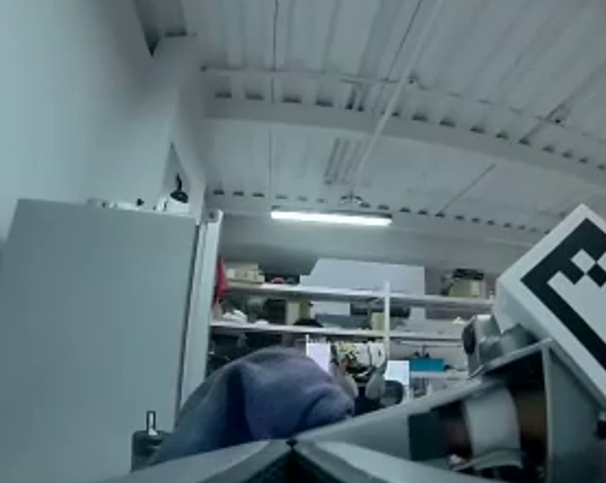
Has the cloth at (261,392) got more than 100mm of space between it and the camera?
yes
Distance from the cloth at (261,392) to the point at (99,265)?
734mm
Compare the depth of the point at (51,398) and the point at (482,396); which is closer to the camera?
the point at (482,396)
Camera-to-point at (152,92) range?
1604mm
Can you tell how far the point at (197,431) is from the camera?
140mm
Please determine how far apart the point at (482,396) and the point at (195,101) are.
2213mm
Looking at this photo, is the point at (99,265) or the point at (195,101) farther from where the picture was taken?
the point at (195,101)
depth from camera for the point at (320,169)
3199mm
